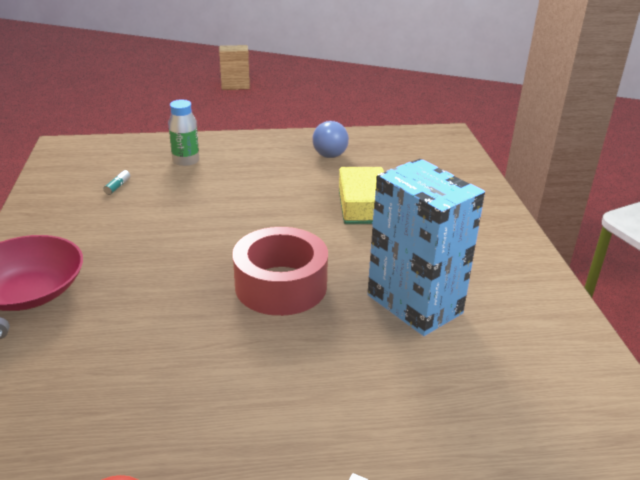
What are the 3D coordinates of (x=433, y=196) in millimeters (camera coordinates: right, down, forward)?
(111, -42, 661)

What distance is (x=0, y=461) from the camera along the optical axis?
0.582 meters

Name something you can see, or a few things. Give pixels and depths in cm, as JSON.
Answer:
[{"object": "bowl", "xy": [36, 270], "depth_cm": 80.4}, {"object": "bottle", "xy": [183, 134], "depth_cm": 101.4}]

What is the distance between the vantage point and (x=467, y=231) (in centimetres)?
68.6

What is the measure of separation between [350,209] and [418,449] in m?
0.375

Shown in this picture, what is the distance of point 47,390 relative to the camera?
2.135 feet

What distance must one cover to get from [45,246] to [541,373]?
582 mm

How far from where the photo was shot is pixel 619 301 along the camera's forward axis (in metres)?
2.211

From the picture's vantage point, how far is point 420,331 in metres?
0.727

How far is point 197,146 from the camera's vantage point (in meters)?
1.043

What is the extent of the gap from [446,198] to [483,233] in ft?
0.856

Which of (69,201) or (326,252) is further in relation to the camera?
(69,201)

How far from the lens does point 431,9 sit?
149.29 inches

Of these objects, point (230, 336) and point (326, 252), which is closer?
point (230, 336)

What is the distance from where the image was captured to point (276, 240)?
804 millimetres

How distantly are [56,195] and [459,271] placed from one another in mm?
584

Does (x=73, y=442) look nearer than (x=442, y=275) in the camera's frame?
Yes

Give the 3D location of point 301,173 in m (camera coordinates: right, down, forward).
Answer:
(-0.028, -0.101, 1.030)
